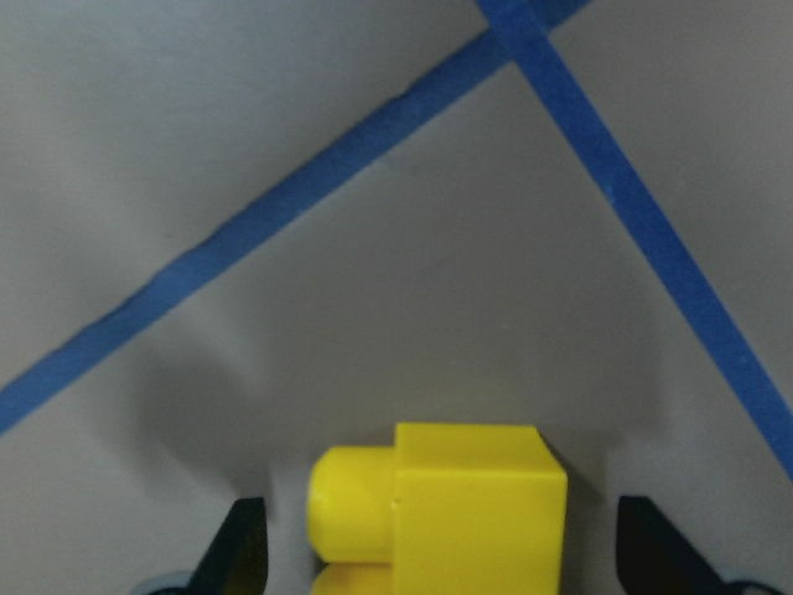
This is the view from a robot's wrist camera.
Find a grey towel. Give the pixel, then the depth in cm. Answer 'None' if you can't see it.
None
